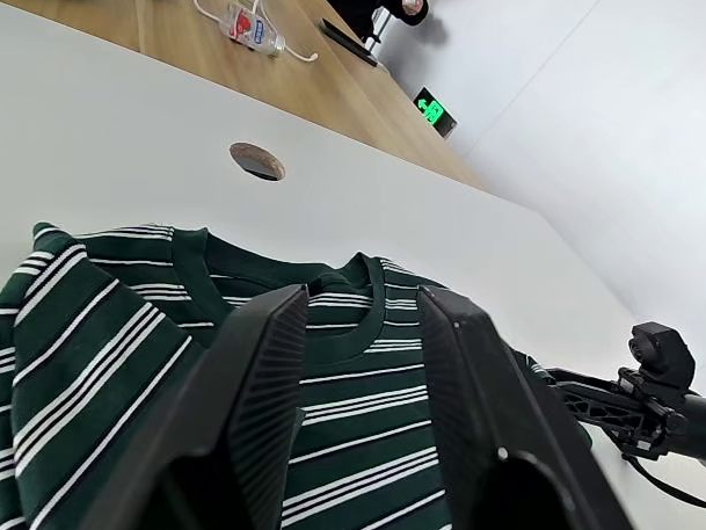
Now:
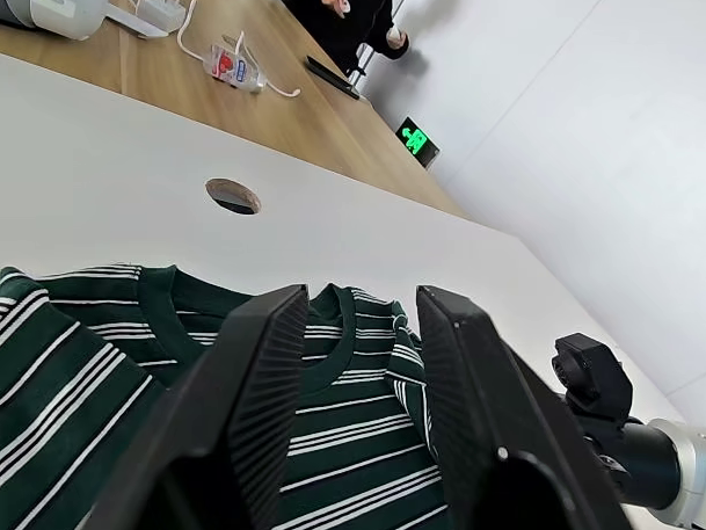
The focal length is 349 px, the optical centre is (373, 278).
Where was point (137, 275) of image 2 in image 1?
[170, 236]
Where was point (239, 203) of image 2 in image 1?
[261, 169]
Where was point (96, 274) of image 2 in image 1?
[130, 234]
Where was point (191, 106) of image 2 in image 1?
[210, 67]
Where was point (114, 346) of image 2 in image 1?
[153, 305]
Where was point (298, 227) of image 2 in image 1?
[322, 195]
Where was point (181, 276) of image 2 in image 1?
[213, 240]
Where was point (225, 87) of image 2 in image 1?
[243, 49]
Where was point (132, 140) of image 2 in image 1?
[154, 101]
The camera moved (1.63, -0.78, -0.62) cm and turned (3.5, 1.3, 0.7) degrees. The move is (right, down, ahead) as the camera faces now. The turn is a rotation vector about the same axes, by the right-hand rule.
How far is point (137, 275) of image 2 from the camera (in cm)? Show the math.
In image 1: (170, 236)
Lens distortion: small
Without the rotation = (170, 236) rotated by (-3.5, -1.3, -0.7) degrees = (160, 260)
Parallax in x = 160 - 137 = 23 px
Pixels from centre = 160 - 373 = -213 px
Depth = (focal length · move right - pixels from centre · move ahead) / parallax = (349 · 1.63 - (-213) · (-0.62)) / 23 = (568.87 - 132.06) / 23 = 436.81 / 23 = 19.0 cm
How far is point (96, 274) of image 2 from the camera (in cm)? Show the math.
In image 1: (130, 234)
Lens distortion: small
Without the rotation = (130, 234) rotated by (-3.5, -1.3, -0.7) degrees = (119, 258)
Parallax in x = 119 - 96 = 23 px
Pixels from centre = 119 - 373 = -254 px
Depth = (focal length · move right - pixels from centre · move ahead) / parallax = (349 · 1.63 - (-254) · (-0.62)) / 23 = (568.87 - 157.48) / 23 = 411.39 / 23 = 17.9 cm
